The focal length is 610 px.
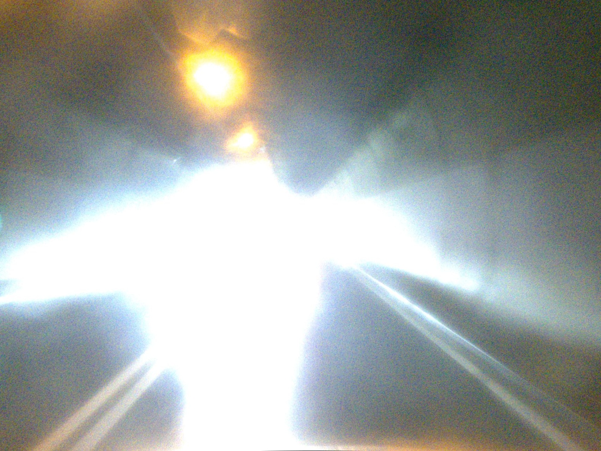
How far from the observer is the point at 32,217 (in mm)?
15891

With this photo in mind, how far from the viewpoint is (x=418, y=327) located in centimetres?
907

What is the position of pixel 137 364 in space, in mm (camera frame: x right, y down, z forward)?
(-1794, 1455, 6714)

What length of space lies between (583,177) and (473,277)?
14.8 ft

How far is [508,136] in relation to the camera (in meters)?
10.1

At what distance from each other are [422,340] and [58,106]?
1196 centimetres

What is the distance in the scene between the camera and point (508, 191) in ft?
33.5

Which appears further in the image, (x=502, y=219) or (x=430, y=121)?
(x=430, y=121)

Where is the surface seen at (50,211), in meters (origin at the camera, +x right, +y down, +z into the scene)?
(-7.06, -0.38, 17.23)

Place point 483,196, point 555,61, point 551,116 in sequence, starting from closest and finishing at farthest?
point 555,61, point 551,116, point 483,196

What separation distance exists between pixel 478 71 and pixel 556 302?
4.46 meters

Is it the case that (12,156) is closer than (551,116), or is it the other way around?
(551,116)

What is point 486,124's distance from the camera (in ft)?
36.9

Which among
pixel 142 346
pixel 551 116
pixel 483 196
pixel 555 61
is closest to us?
pixel 142 346

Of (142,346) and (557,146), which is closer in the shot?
(142,346)

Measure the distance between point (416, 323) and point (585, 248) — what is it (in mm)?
2897

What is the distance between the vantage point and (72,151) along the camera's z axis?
18.0 m

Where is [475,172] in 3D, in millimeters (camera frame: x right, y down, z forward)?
(3478, -997, 12011)

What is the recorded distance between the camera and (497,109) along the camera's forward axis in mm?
10554

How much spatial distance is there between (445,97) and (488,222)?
10.2 feet

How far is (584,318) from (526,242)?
2.50m

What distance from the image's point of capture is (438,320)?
8780mm

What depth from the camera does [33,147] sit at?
15.6 m
